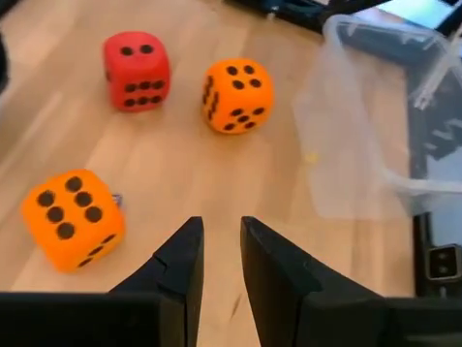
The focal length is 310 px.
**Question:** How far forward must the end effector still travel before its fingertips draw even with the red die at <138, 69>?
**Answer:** 360 millimeters

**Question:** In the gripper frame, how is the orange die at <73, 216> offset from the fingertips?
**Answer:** left 128 millimeters; down 90 millimeters; forward 186 millimeters

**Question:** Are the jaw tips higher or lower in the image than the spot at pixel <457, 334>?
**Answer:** higher

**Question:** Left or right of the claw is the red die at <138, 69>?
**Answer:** left

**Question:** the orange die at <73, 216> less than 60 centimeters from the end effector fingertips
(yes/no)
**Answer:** yes

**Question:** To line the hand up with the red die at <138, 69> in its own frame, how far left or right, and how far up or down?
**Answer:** left 82 millimeters; up 47 millimeters

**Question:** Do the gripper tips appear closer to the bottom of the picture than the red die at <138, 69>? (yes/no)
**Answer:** yes

